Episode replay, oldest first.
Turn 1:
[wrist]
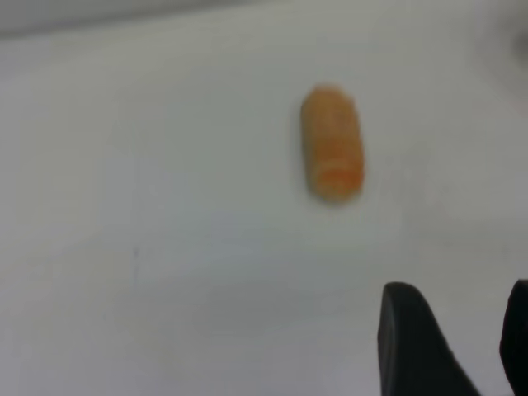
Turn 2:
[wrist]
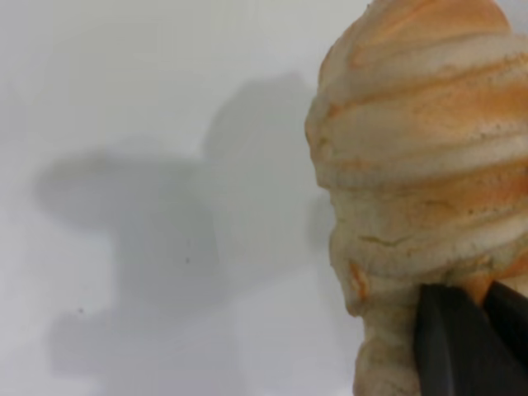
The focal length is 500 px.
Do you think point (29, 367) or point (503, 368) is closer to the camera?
point (503, 368)

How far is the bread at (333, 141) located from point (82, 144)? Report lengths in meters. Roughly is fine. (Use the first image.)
0.29

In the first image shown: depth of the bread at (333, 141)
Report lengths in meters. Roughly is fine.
0.53

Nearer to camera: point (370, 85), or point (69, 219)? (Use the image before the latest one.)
point (69, 219)

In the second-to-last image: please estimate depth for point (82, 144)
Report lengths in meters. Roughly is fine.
0.58

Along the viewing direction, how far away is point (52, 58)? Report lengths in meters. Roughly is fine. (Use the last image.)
0.24

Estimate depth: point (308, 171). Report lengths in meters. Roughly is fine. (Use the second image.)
0.26

